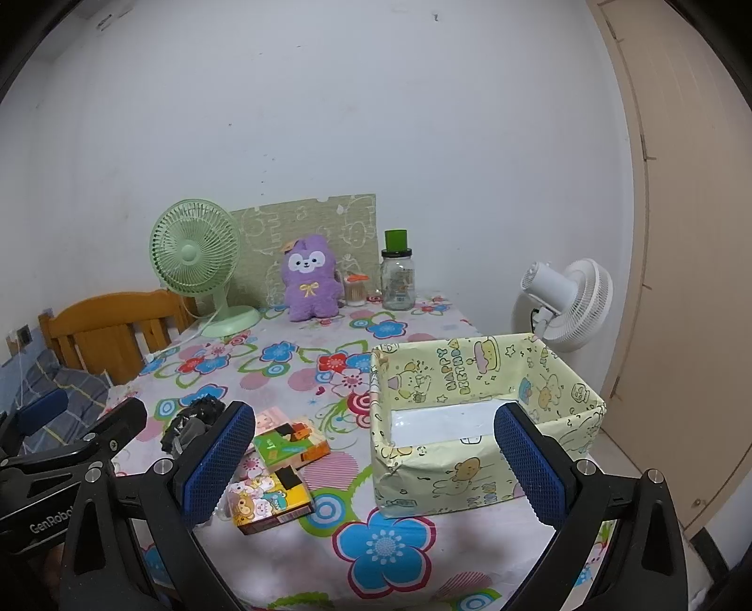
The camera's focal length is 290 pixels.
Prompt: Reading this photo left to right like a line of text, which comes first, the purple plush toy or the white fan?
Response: the purple plush toy

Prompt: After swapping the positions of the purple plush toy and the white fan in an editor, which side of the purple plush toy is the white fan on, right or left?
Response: left

